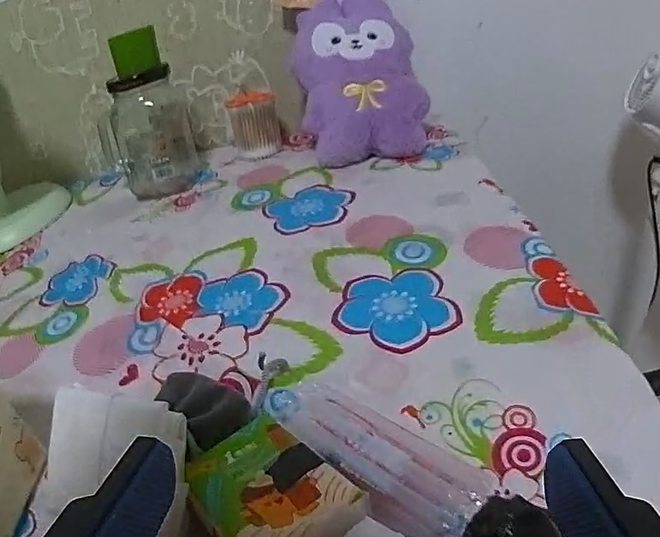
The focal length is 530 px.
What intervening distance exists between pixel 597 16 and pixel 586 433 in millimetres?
633

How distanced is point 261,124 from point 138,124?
14.6cm

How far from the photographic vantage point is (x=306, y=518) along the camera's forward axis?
0.590ft

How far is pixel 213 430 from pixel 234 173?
1.321 ft

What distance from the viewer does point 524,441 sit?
9.10 inches

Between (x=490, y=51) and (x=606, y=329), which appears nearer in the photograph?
(x=606, y=329)

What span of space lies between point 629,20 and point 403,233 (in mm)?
537

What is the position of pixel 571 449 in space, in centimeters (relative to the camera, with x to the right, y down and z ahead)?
(5.0, 3.7, 9.6)

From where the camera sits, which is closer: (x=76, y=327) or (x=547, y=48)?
(x=76, y=327)

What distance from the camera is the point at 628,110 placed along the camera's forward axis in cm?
57.0

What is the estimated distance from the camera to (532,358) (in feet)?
0.91

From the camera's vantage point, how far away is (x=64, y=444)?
0.22m

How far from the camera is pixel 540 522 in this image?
0.503 ft

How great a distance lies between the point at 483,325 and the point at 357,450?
5.01 inches

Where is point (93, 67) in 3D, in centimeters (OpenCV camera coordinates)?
(-31.3, -26.9, 61.4)

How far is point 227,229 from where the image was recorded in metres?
0.47

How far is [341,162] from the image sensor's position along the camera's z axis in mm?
546

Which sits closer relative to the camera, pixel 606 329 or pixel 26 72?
pixel 606 329

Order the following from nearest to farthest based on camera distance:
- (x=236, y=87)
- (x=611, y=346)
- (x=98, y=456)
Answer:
(x=98, y=456), (x=611, y=346), (x=236, y=87)

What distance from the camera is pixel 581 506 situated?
0.280ft

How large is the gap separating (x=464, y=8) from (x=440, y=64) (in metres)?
0.09

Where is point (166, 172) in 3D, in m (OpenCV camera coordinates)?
(-0.178, -0.105, 0.549)

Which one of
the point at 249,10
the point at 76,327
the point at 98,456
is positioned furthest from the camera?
the point at 249,10
